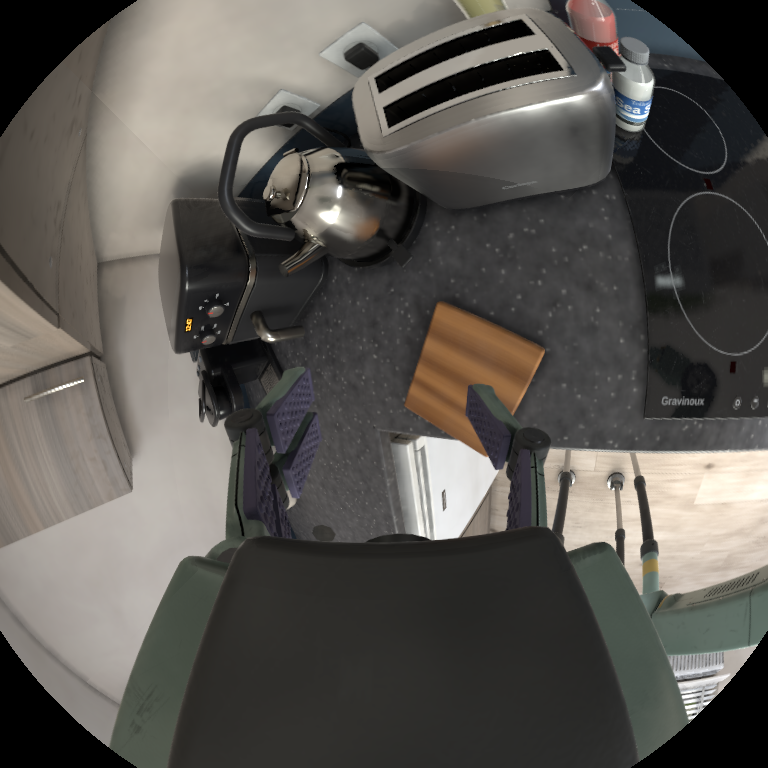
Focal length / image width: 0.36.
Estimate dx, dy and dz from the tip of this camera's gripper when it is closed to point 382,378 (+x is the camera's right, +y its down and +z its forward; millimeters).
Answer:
(-7, -26, 382)

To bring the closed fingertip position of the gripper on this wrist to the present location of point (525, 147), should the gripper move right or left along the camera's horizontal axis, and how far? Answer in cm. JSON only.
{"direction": "right", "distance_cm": 12.3}

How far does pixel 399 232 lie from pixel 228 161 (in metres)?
0.26

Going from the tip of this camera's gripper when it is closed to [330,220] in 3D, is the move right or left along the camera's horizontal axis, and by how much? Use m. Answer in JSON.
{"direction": "left", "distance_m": 0.072}

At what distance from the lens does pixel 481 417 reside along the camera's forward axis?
0.390 feet

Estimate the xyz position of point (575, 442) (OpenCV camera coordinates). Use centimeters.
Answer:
(27.4, 8.4, 32.2)

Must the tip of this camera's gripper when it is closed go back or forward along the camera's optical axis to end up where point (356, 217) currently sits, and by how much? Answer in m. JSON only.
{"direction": "forward", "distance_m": 0.183}

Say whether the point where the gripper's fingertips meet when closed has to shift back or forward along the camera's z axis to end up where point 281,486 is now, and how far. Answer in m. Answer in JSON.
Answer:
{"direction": "back", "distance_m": 0.030}

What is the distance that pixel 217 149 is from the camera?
1.048 feet

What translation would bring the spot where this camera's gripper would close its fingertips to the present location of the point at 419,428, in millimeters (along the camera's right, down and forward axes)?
(60, 65, 359)

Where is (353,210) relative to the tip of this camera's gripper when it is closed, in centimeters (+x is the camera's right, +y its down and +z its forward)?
(-4.3, -23.9, 17.3)

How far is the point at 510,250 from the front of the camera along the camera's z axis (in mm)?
314

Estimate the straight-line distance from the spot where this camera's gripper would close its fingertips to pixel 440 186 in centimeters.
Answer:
27.2

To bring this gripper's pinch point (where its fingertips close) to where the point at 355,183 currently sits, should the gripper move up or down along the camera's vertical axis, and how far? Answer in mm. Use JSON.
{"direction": "up", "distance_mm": 269}

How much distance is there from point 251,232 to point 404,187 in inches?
8.88

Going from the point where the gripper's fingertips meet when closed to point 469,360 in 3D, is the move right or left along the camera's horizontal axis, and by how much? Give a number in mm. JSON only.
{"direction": "right", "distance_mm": 118}

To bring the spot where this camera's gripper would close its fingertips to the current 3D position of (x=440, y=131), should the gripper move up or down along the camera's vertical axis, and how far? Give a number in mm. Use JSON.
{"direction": "up", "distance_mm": 221}

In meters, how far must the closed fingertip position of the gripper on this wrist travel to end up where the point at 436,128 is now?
0.23

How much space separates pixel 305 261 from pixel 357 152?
178 mm

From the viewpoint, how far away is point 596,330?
0.894ft
